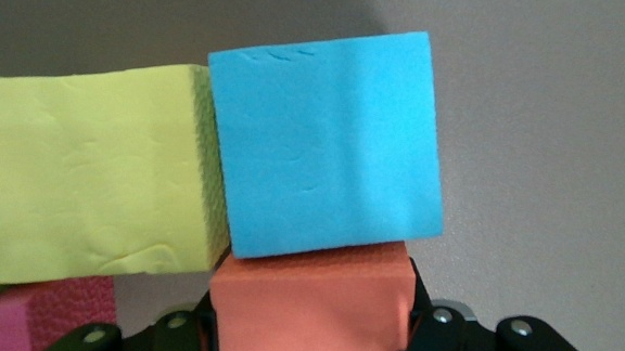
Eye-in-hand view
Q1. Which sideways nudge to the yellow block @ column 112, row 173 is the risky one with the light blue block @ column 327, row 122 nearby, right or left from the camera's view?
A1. right

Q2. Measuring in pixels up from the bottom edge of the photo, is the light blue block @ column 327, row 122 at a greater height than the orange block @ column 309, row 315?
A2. yes

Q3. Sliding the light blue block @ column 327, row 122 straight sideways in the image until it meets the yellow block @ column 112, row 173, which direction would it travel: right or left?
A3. left

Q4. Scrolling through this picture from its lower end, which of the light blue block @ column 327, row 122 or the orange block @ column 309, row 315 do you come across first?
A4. the orange block

